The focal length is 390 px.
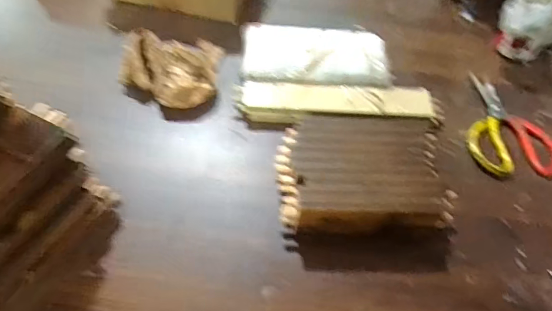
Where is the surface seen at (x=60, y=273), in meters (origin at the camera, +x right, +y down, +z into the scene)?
(-0.237, 0.130, 0.433)

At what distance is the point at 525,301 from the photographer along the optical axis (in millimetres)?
474

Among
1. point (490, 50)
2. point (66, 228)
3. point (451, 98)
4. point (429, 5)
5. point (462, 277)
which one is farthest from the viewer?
point (429, 5)

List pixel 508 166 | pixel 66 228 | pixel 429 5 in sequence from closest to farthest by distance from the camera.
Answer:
1. pixel 66 228
2. pixel 508 166
3. pixel 429 5

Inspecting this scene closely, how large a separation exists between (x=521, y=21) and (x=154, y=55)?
59.0cm

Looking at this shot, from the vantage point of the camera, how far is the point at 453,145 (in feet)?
1.956

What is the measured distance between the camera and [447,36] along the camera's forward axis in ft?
2.493

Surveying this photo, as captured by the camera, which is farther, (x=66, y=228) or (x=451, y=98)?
(x=451, y=98)

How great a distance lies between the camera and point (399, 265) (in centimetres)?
49.6

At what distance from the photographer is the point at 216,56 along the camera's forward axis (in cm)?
64.1

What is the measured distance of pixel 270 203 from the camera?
52.5 centimetres

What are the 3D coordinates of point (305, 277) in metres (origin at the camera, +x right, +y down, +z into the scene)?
(0.036, 0.146, 0.471)

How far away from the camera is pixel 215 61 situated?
0.633m

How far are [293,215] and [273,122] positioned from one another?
0.567 feet

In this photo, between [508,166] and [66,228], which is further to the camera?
[508,166]

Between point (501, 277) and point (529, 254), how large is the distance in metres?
0.051

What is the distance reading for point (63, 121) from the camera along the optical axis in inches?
15.97

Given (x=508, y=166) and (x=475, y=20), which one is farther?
(x=475, y=20)

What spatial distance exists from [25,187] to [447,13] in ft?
2.565

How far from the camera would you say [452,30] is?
2.513ft

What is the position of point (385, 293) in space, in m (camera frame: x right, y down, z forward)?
(0.130, 0.164, 0.468)

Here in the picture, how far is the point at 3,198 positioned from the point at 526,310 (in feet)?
1.882

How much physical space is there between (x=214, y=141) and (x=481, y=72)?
486 millimetres
